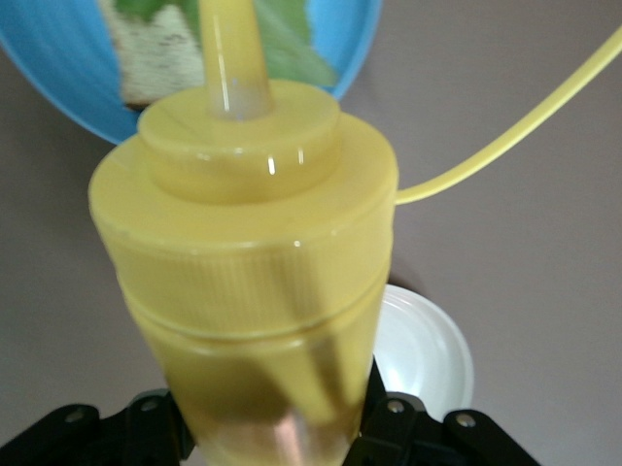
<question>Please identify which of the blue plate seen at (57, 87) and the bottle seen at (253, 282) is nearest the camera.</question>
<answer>The bottle.</answer>
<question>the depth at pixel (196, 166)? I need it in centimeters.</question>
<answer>6.7 centimeters.</answer>
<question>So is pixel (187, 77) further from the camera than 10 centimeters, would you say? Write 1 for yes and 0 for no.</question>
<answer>1</answer>
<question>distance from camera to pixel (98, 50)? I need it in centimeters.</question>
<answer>20.3 centimeters.</answer>
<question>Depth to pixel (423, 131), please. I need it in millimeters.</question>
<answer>258 millimeters.</answer>
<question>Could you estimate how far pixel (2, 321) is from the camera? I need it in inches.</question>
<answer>9.7 inches.</answer>
